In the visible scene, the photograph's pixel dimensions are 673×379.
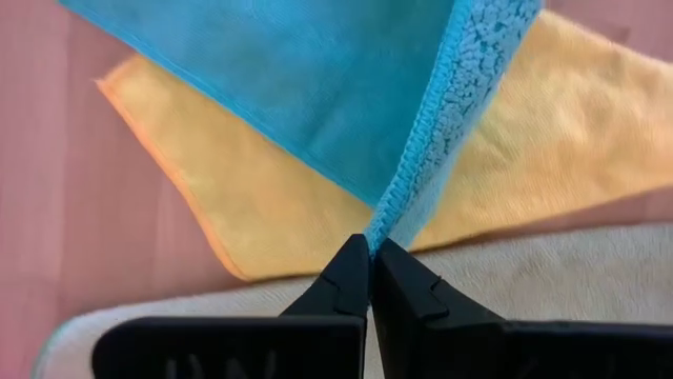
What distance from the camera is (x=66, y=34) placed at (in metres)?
0.161

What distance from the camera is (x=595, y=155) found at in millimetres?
181

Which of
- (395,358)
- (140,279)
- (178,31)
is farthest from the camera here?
(140,279)

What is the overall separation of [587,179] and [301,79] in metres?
0.164

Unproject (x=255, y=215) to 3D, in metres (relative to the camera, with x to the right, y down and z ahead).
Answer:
(-0.046, 0.012, 0.186)

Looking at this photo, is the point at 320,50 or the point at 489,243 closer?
the point at 320,50

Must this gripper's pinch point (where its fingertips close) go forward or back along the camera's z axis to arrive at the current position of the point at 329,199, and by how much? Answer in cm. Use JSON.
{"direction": "forward", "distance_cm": 7.8}

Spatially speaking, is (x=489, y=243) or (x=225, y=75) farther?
(x=489, y=243)

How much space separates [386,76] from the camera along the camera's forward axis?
0.564 ft

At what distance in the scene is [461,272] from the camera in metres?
0.196

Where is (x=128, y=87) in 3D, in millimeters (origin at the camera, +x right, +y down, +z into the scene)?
(-105, -52, 168)

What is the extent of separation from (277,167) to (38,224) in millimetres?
129

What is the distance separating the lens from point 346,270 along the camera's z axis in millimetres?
78

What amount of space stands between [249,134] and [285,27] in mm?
55

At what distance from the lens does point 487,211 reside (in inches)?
7.27

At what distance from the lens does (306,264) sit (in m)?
0.193

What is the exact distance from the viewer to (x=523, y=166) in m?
0.181

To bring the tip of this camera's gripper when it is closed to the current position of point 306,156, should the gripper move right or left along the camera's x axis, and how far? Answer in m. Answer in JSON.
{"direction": "left", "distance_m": 0.027}

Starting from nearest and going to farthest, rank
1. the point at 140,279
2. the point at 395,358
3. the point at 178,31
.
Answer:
the point at 395,358 → the point at 178,31 → the point at 140,279

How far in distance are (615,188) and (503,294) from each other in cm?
8.5

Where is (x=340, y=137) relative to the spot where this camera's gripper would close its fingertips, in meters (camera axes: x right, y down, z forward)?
(-0.010, -0.048, 0.067)

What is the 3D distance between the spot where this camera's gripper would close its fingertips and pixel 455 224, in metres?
0.092

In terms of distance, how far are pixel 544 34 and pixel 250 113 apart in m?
0.158

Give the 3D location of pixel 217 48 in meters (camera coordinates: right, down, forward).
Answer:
(-0.060, -0.071, 0.166)

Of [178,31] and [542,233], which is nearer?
[178,31]

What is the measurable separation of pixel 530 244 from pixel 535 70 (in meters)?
0.095

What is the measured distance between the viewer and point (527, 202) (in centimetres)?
18.5
